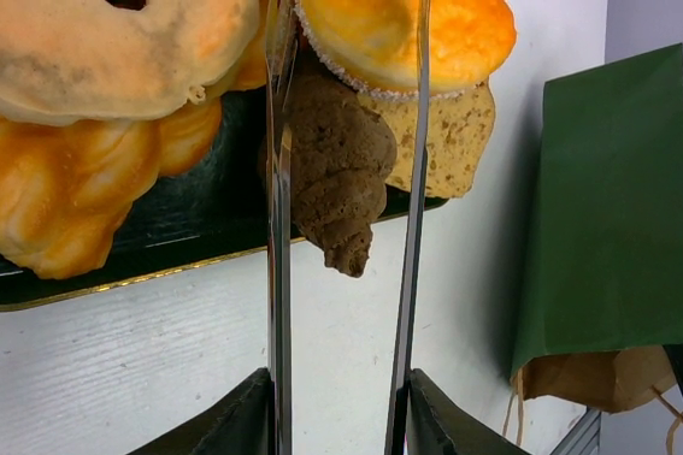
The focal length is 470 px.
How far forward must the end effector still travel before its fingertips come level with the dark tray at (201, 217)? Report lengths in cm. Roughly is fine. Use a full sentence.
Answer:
Depth-wise, along the approach, the dark tray at (201, 217) lies in front of the fingers by 10 cm.
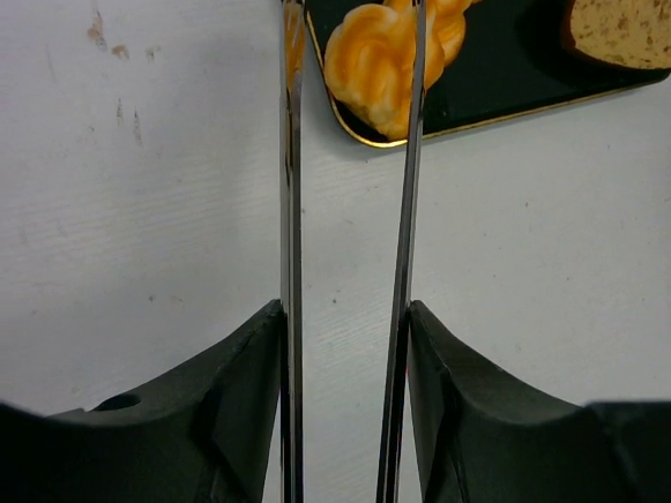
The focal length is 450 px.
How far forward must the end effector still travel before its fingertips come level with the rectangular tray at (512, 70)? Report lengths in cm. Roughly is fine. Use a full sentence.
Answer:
Depth-wise, along the approach, the rectangular tray lies in front of the fingers by 23 cm.
